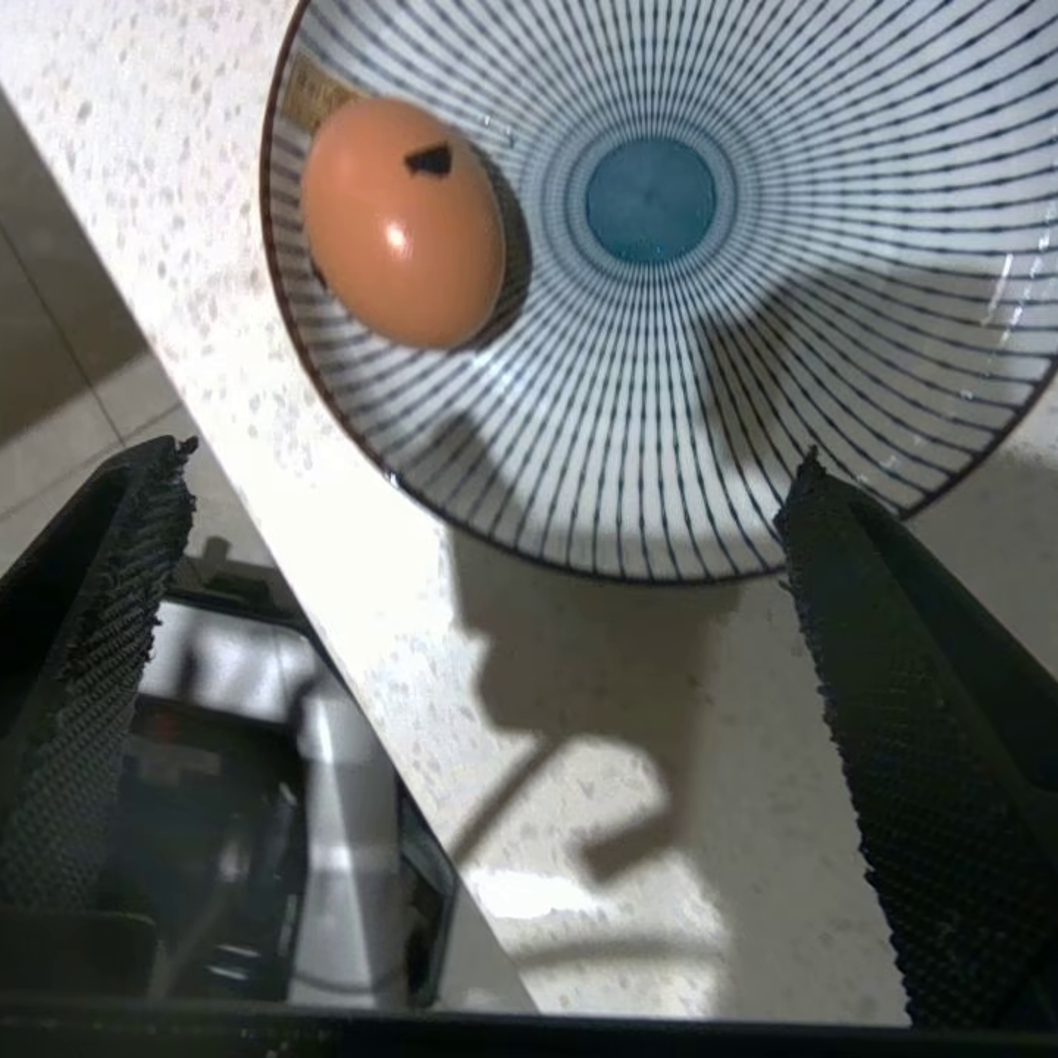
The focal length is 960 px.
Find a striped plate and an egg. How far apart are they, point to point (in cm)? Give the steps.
Striped plate: pixel (811, 174), depth ~ 22.0 cm
Egg: pixel (400, 215), depth ~ 19.7 cm
Gap across the image ~ 9.7 cm
Depth gap = 22.0 - 19.7 = 2.3 cm
Total distance = sqrt(gap across the image**2 + depth gap**2) = sqrt(9.7**2 + 2.3**2) = 10.0 cm
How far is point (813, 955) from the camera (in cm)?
24.2
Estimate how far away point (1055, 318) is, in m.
0.20
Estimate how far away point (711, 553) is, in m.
0.21
